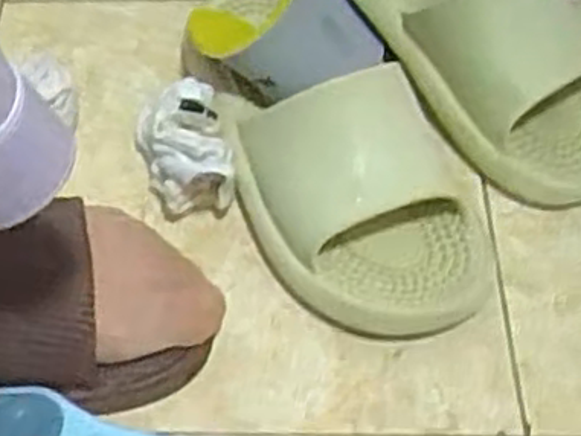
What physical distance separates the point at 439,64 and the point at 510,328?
146 mm

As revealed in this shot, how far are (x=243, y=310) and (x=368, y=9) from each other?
0.680 ft

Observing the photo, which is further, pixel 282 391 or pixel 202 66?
pixel 202 66

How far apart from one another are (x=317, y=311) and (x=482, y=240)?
0.096m

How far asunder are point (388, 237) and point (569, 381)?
0.114 m

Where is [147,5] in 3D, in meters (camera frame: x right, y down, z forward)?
(-0.098, -0.145, 0.656)

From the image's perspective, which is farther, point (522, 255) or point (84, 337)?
point (522, 255)

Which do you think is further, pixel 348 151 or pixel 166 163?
pixel 166 163

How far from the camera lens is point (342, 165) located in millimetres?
487

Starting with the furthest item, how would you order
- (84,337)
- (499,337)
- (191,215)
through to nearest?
(191,215) → (499,337) → (84,337)

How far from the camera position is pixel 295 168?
0.491m

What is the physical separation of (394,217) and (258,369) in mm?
107

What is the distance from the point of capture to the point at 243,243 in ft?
1.813

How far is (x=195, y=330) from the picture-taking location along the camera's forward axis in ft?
1.622

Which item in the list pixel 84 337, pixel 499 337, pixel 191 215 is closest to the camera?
pixel 84 337

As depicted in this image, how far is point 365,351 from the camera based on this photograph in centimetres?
51.6

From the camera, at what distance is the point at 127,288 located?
47.6cm

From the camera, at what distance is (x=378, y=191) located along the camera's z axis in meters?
0.490

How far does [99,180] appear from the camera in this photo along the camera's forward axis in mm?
593

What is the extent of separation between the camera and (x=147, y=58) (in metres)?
0.635

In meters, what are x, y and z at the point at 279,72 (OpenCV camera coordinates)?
(-0.006, -0.080, 0.538)

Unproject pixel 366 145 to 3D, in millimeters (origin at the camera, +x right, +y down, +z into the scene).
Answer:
(37, -36, 485)

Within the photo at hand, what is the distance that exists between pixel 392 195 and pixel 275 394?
0.115m
